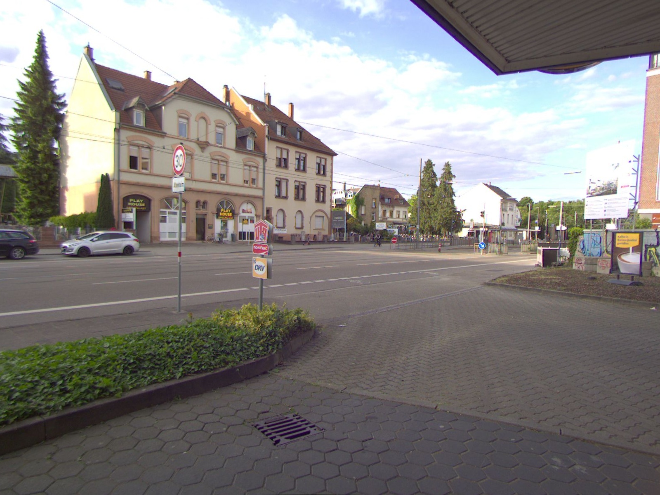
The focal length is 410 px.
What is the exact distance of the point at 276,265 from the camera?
1815 centimetres

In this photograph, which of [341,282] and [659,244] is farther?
[659,244]

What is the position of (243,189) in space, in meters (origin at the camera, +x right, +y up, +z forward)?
(-9.08, 5.85, 42.35)

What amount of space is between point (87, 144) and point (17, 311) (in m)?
31.9

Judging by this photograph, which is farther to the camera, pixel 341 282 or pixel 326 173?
pixel 326 173

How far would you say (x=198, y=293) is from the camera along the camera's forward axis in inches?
428

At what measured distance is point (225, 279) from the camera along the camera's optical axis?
44.3 feet

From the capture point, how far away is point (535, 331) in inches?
271

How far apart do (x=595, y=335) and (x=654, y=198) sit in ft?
114

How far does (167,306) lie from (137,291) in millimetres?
2646

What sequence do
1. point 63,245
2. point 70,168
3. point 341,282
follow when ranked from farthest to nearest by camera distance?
point 70,168, point 63,245, point 341,282

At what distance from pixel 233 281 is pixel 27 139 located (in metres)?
37.9

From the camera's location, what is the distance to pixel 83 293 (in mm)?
10144

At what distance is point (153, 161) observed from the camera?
34.4m

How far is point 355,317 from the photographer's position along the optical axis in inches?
324

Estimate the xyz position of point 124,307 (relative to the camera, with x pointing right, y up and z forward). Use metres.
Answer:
(-4.61, -1.28, 8.92)

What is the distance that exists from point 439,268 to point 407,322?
12.8 m

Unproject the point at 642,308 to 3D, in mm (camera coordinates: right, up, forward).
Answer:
(6548, -1230, 8786)

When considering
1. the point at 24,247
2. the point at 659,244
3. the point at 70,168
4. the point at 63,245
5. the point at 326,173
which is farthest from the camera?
the point at 326,173

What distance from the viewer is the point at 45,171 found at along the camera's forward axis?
3790 cm

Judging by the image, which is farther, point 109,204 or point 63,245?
point 109,204

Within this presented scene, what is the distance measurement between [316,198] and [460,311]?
43780 mm

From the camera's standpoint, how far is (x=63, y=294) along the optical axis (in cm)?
990
